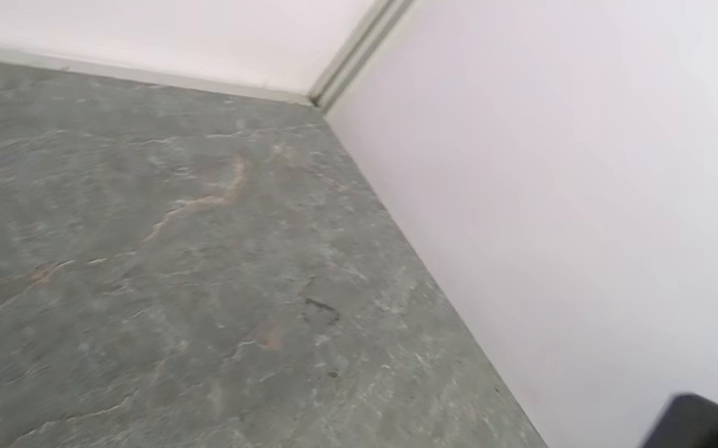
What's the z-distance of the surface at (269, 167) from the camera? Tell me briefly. 65.7 cm or so.
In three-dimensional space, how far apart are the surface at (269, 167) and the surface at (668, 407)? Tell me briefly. Around 52.7 cm.
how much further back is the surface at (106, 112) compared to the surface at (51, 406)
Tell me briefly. Something like 18.6 cm.
